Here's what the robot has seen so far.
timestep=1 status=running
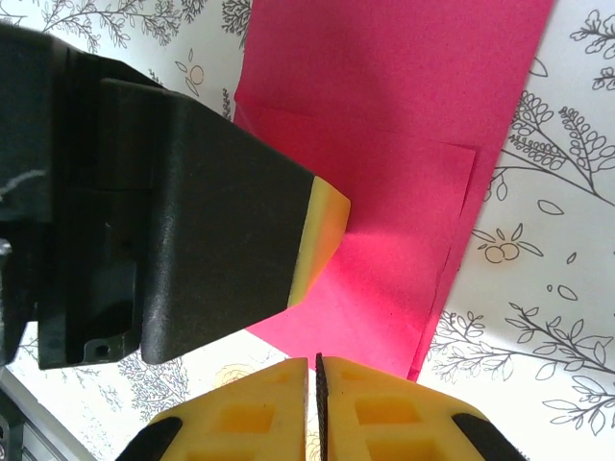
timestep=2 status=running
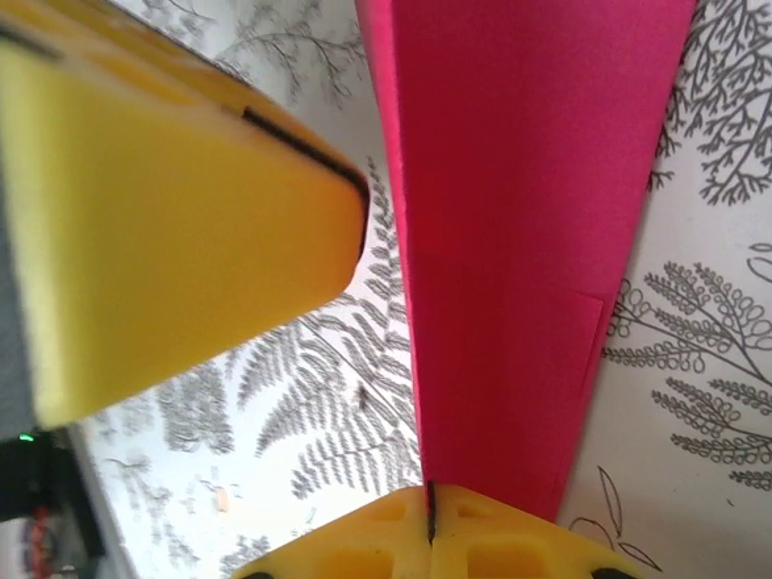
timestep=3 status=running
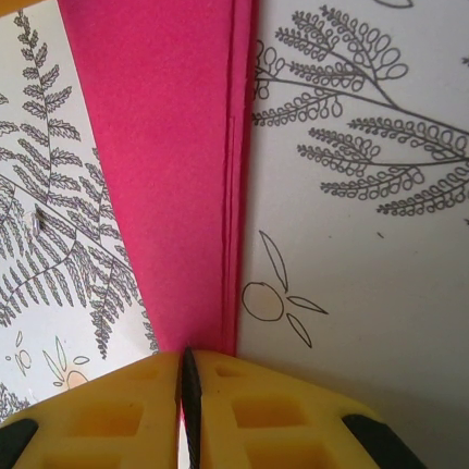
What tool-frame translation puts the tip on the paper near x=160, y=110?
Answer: left: 0.6 cm / up: 5.4 cm / forward: 1.3 cm
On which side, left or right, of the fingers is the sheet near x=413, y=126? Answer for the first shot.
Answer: right
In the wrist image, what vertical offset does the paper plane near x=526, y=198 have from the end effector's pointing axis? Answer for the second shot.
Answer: up: 5.2 cm
